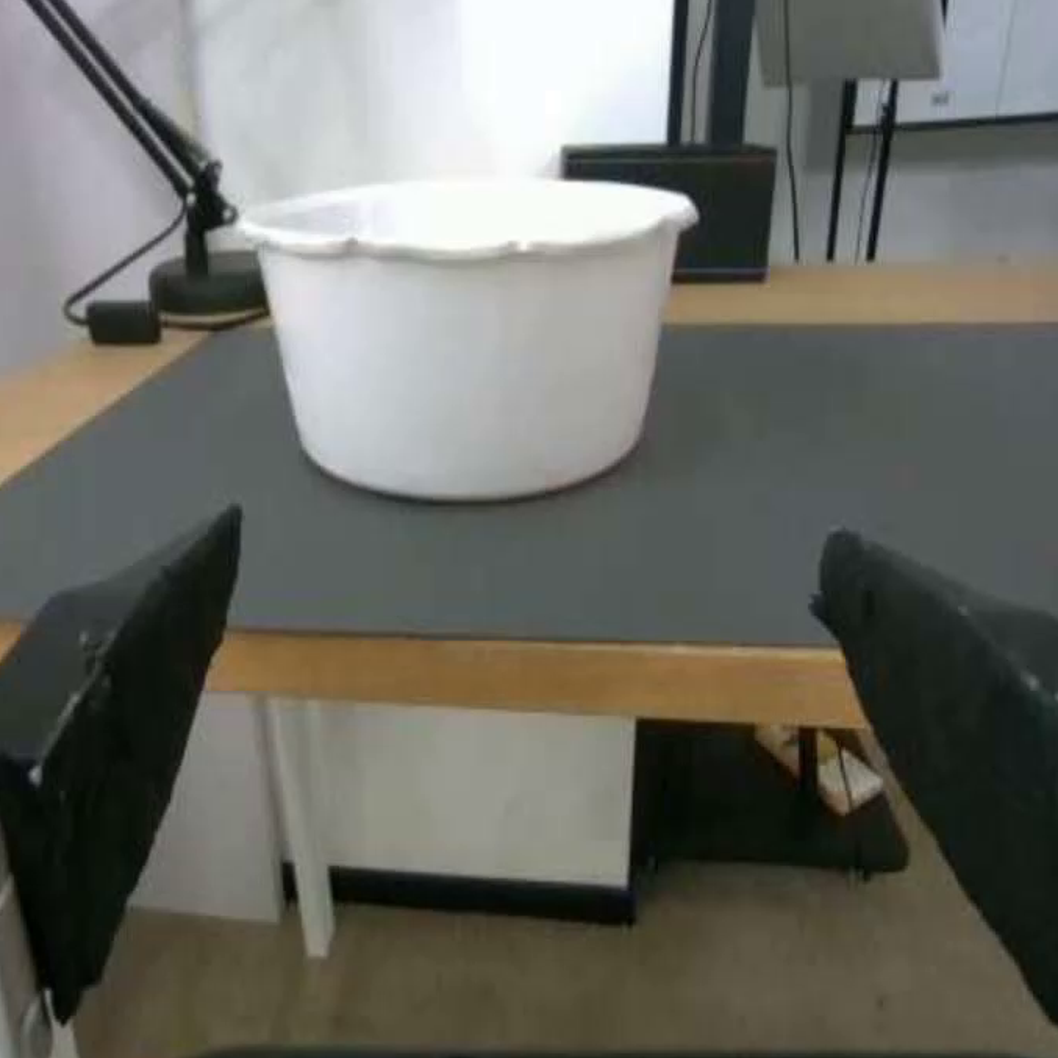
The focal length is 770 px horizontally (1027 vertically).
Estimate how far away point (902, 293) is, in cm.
69.3
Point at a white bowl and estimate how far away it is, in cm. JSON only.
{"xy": [468, 324], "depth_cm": 32.8}
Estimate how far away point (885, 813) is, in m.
1.256
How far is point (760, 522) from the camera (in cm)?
34.7
